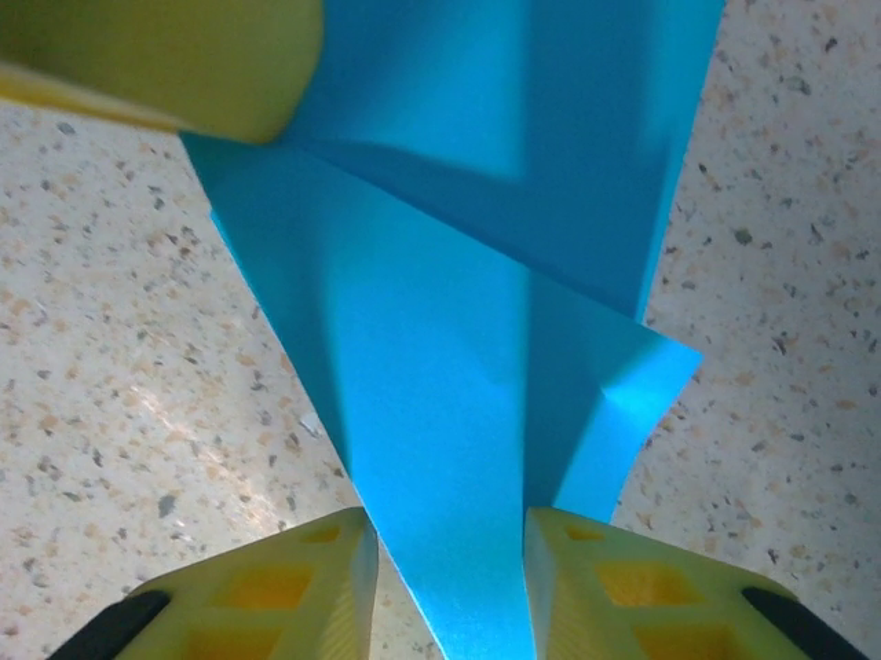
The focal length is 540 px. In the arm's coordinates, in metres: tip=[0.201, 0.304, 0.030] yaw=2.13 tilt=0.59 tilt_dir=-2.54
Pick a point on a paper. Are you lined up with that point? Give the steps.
Paper: at (454, 384)
Where the gripper would land: (451, 529)
Offset right in the picture ≈ 0.001 m
Offset up in the picture ≈ 0.026 m
Picture right, in the arm's axes = (cos(yaw), sin(yaw)) = (cos(2.13), sin(2.13)) = (-0.531, 0.848)
Picture up, in the arm's axes = (-sin(yaw), cos(yaw)) = (-0.848, -0.531)
Move = offset right × picture right + offset up × picture up = 0.001 × (-0.531, 0.848) + 0.026 × (-0.848, -0.531) = (-0.023, -0.013) m
New position = tip + move = (0.201, 0.304) + (-0.023, -0.013) = (0.178, 0.291) m
Distance to move = √((-0.023)² + (-0.013)²) = 0.026 m
Lined up (within 0.02 m)? 0.026 ≥ 0.02, so no
